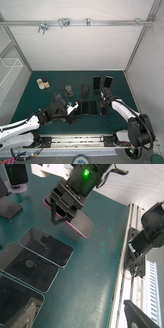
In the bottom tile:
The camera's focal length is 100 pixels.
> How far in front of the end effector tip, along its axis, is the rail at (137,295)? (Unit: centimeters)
About 13.4 centimeters
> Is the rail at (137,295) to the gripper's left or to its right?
Right
